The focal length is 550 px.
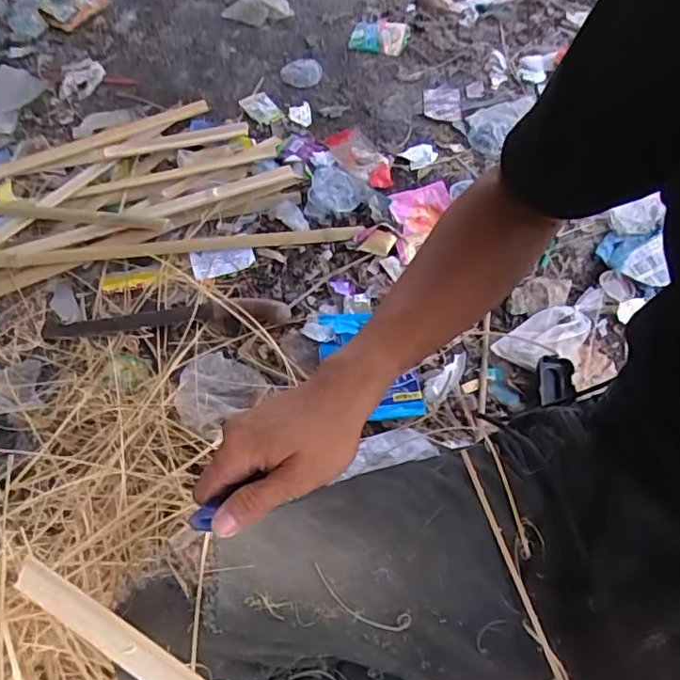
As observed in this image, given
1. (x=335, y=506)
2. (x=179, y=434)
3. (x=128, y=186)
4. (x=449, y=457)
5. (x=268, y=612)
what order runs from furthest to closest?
(x=128, y=186), (x=179, y=434), (x=449, y=457), (x=335, y=506), (x=268, y=612)

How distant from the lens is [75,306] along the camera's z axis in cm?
91.0

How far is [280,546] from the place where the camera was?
17.09 inches

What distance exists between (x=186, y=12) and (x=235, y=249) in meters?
0.643

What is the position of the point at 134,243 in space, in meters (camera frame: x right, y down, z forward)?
(-0.359, -0.167, 0.941)

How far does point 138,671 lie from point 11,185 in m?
1.005

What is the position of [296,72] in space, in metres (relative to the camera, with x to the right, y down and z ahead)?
(-0.094, -0.556, 1.171)

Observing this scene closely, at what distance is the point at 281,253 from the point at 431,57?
1.954 feet

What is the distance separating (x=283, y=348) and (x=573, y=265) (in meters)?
0.492

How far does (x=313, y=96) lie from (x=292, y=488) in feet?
3.235

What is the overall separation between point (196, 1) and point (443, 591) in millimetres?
1329

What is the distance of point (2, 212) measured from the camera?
0.959m

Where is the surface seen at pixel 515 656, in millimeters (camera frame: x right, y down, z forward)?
(135, 246, 428)

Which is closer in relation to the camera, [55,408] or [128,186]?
[55,408]

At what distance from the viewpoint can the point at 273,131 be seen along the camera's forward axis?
1077 millimetres

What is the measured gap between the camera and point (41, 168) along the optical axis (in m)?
1.028

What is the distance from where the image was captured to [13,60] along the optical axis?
1.169 meters

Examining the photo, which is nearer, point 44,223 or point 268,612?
point 268,612

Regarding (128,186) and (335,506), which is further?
(128,186)

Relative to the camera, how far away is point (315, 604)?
0.423 metres

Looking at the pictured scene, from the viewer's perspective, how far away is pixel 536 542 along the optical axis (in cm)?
44.3

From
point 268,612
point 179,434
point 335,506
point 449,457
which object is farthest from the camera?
point 179,434

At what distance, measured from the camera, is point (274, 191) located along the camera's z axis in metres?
0.998
